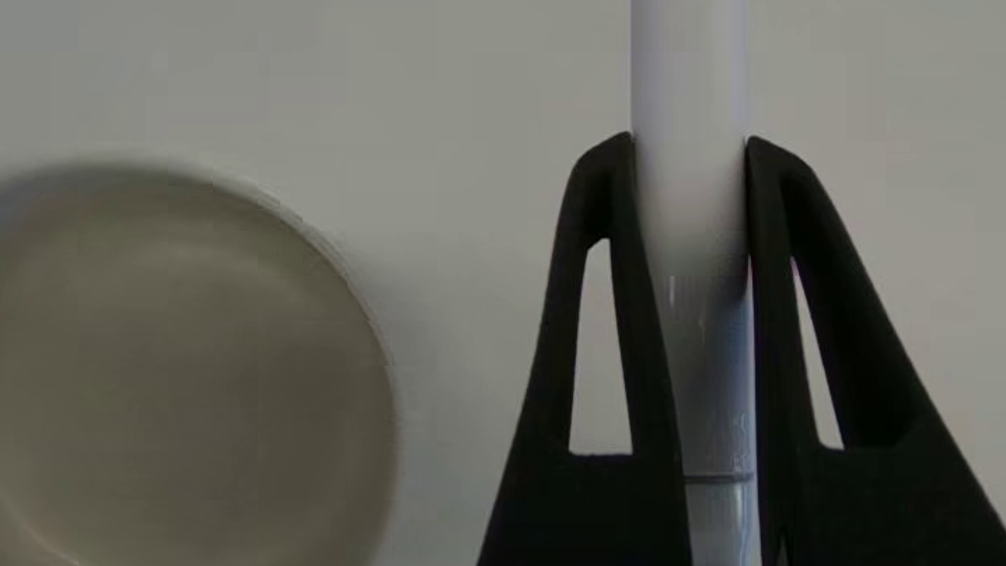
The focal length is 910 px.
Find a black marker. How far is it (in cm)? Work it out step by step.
Pixel: (687, 30)
Opposite edges: (637, 149), (745, 147)
Size in the image = √((745 - 637)² + (149 - 147)²) = 108 px
True size ≈ 1.4 cm
Distance = focal length × true size / size in the image = 910 × 1.4 / 108 = 11.8 cm
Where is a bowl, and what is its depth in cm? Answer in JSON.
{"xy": [97, 420], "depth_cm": 22.1}
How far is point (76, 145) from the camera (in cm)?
23.1
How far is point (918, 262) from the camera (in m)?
0.28
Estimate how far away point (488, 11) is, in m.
0.26
